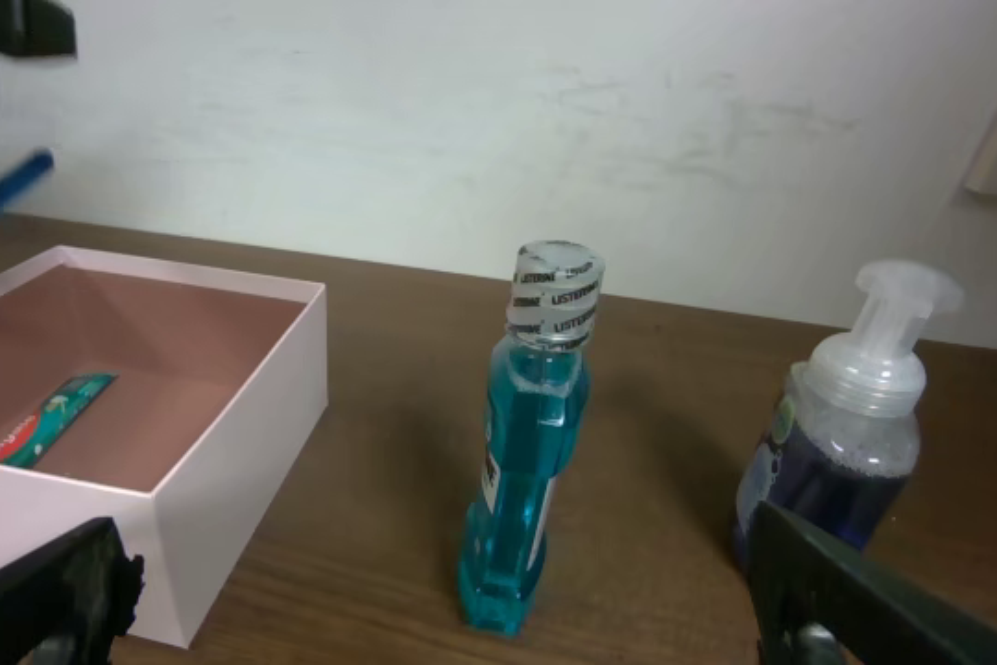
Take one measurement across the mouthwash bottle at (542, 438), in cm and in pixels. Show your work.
Real span ≈ 3.4 cm
Opposite edges: (484, 430), (575, 444)
Apparent span = √((575 − 484)² + (444 − 430)²) = 92 px
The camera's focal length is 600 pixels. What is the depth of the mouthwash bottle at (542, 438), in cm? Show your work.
Distance from the camera = focal length × real span / apparent span = 600 × 3.4 / 92 = 22.2 cm
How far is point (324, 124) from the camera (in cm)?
59.3
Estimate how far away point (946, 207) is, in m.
0.513
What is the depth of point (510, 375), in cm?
21.8
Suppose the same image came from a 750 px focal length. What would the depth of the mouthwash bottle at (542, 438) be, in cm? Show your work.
Distance from the camera = focal length × real span / apparent span = 750 × 3.4 / 92 = 27.7 cm
